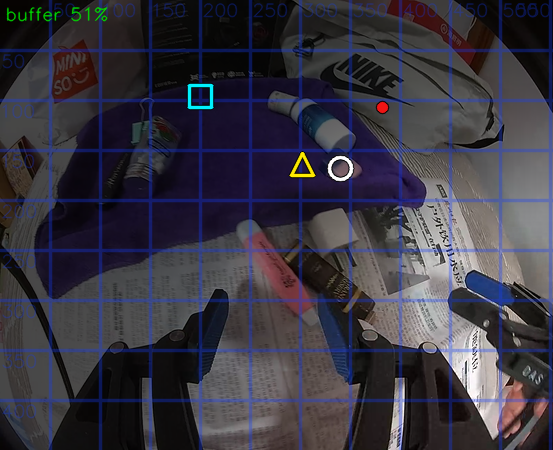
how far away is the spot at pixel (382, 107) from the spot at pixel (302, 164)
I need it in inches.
Looks like 7.3 inches.

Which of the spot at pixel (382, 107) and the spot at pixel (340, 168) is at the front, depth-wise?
Looks like the spot at pixel (340, 168).

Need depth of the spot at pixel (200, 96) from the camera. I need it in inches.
The spot at pixel (200, 96) sits about 8.7 inches away.

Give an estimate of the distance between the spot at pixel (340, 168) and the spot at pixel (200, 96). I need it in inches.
I'd say 8.0 inches.

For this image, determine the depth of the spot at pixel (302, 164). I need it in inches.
I'd estimate 7.9 inches.

